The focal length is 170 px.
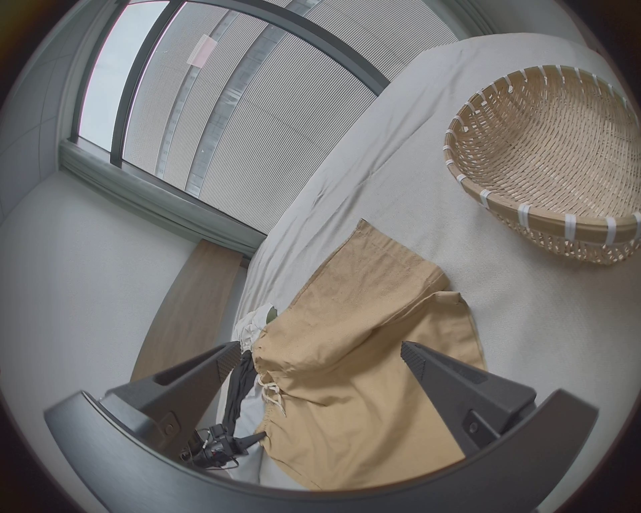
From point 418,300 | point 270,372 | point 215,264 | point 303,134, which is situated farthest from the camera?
point 215,264

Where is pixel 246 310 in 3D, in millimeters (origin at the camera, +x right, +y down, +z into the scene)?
(-392, 285, 854)

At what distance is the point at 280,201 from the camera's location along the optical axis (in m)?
1.267

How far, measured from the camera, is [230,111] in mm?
831

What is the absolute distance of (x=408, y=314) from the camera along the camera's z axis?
0.566 feet

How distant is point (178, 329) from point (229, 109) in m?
1.389

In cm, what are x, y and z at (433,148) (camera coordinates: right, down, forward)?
(21.7, -20.7, 25.9)

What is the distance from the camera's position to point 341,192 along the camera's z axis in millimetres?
512

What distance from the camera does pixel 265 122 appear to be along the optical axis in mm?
909

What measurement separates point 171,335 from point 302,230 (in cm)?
95.5

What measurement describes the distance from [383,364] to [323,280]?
23.3 cm

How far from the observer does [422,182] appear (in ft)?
0.850

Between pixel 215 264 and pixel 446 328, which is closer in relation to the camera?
pixel 446 328

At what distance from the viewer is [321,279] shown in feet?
1.307

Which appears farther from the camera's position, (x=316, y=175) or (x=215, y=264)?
(x=215, y=264)

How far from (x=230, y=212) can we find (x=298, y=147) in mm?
740

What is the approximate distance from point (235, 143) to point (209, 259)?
870 millimetres

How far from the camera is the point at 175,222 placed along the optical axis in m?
1.125

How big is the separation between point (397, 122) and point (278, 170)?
90.1cm

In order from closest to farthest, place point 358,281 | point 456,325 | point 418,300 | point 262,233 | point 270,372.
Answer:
point 456,325 < point 418,300 < point 358,281 < point 270,372 < point 262,233

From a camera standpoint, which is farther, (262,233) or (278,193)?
(262,233)

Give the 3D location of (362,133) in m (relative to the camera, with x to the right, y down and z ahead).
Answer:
(0.178, -0.516, 0.624)

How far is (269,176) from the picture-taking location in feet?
3.735
